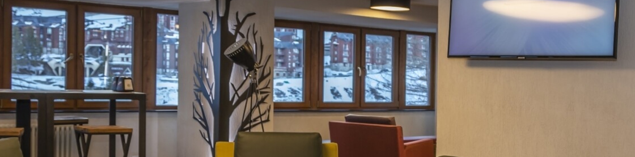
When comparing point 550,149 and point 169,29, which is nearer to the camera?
point 550,149

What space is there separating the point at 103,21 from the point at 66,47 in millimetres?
438

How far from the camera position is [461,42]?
4.27 metres

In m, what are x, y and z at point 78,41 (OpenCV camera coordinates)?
(-2.27, -0.36, 7.30)

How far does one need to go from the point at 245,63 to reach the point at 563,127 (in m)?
3.20

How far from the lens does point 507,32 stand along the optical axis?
3.99 meters

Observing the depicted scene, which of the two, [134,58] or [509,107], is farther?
[134,58]

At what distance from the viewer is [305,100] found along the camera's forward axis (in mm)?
9094

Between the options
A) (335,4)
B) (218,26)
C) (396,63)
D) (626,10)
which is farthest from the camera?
(396,63)

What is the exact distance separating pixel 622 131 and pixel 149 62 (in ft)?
17.0

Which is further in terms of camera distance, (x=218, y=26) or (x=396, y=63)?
(x=396, y=63)

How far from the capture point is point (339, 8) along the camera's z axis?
815 cm

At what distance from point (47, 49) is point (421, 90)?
202 inches

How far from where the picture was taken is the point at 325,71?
30.6ft

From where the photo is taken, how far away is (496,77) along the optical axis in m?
4.23

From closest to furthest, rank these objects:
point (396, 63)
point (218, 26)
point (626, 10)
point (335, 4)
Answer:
point (626, 10) → point (218, 26) → point (335, 4) → point (396, 63)

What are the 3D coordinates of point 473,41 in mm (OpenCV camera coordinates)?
(883, -212, 4187)

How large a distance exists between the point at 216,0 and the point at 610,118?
395 centimetres

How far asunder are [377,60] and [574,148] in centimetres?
606

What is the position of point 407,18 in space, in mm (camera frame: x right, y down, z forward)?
(1098, -722, 9031)

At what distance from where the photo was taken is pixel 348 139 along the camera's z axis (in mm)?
6763

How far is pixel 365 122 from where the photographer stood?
684 cm

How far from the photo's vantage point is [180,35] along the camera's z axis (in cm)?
734
